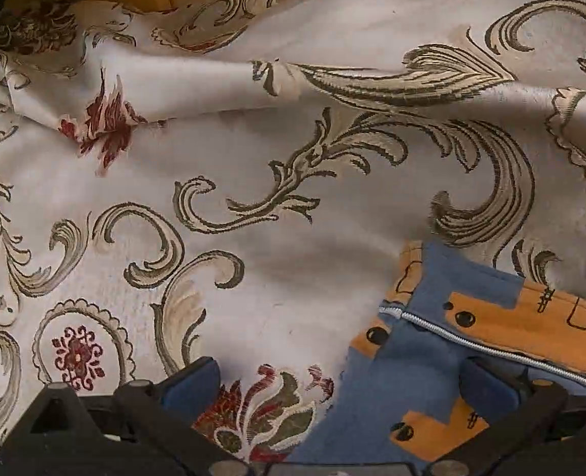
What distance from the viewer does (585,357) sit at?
0.347ft

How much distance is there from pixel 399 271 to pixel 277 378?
0.228 ft

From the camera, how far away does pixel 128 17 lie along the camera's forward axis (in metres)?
0.292

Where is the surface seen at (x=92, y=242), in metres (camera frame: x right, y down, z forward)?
(-0.130, 0.000, 0.219)

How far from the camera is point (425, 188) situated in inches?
6.26

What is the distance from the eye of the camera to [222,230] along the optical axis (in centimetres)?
19.6

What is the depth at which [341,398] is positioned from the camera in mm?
127

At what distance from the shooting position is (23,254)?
0.232 metres

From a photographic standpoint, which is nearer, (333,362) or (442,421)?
(442,421)

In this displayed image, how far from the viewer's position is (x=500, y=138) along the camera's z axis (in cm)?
13.9

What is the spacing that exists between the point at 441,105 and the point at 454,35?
6.2cm

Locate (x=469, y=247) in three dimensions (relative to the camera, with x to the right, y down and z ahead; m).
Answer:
(0.077, 0.003, 0.154)

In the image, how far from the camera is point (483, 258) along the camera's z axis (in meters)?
0.151

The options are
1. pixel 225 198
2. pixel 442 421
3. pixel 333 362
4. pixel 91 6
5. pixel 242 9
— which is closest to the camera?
pixel 442 421

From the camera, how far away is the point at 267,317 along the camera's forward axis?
16.2cm

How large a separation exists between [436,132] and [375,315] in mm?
84

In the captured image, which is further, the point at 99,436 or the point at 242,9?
the point at 242,9

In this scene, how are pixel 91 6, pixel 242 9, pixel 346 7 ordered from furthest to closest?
pixel 91 6 → pixel 242 9 → pixel 346 7

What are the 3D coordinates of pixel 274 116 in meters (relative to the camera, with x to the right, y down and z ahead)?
(-0.010, -0.061, 0.183)

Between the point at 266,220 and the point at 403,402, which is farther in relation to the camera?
the point at 266,220

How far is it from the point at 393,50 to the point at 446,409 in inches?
5.92

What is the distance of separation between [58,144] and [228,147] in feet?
0.509

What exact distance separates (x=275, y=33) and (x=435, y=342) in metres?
0.163
